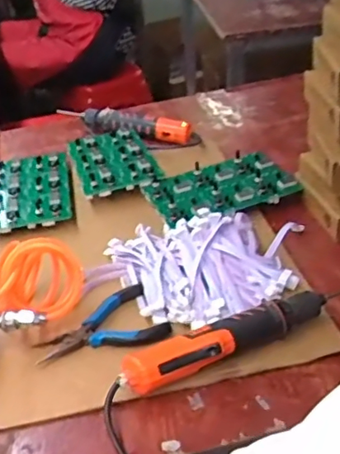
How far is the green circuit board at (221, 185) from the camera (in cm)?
86.5
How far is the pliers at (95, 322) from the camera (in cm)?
65.8
